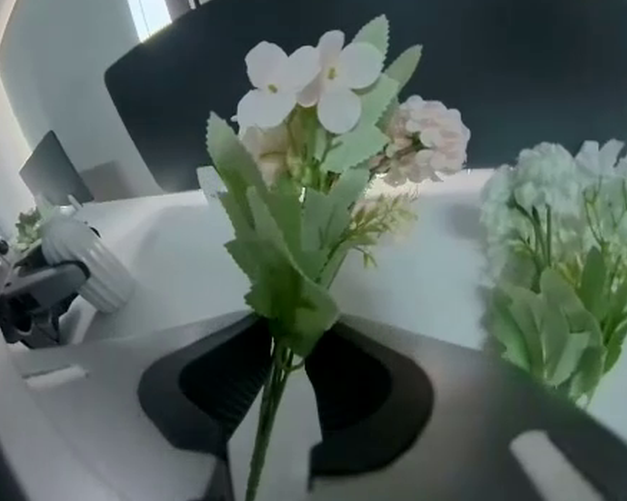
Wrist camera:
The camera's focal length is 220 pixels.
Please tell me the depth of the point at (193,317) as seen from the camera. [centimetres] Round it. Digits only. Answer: 18
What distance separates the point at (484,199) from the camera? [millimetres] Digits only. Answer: 119
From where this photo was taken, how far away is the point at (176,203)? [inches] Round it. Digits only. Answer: 13
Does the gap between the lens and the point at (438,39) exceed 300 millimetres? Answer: No
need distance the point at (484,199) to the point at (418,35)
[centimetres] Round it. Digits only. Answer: 15
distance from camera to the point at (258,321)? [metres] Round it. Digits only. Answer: 0.10
